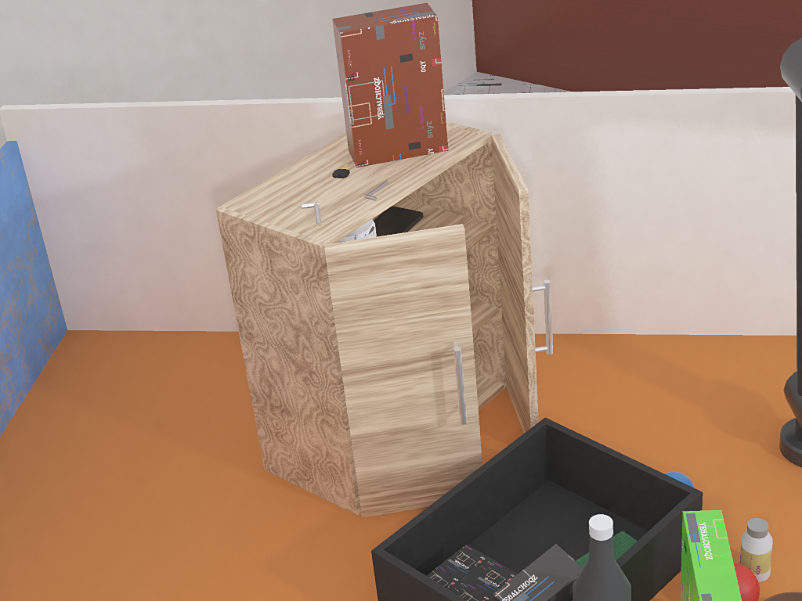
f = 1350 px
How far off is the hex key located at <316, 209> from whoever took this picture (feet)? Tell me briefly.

Looks like 6.6 feet.

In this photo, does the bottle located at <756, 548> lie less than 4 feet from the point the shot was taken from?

no

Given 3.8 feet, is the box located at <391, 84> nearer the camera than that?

no

